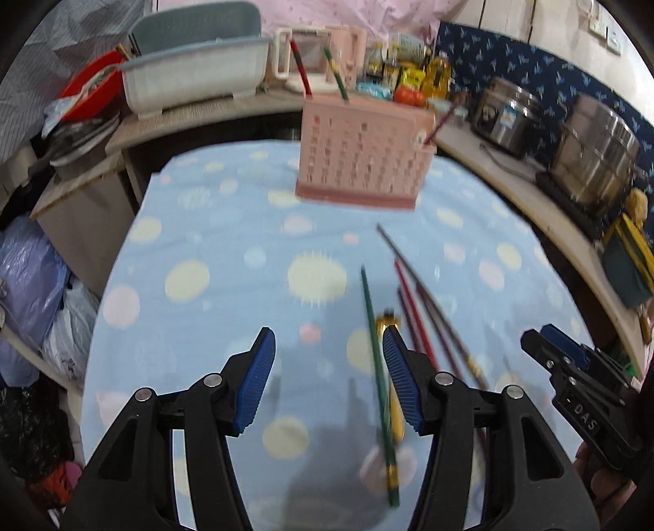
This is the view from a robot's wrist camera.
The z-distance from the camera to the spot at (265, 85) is 609 mm.
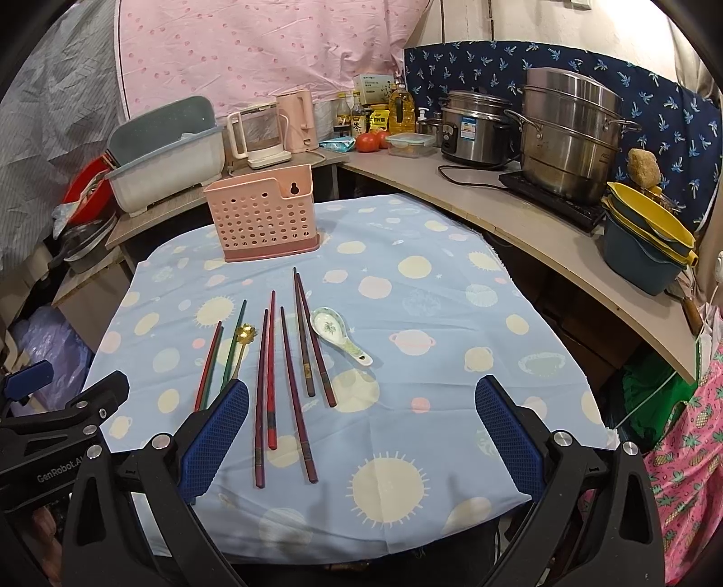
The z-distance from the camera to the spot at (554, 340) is 315 mm.
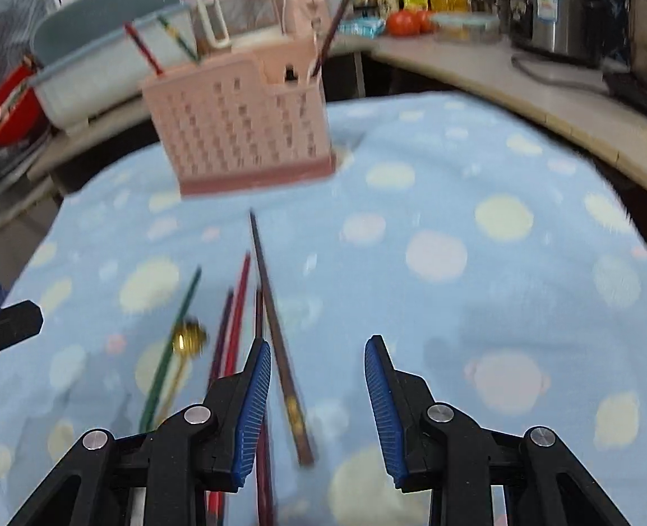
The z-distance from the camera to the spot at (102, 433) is 63 mm.
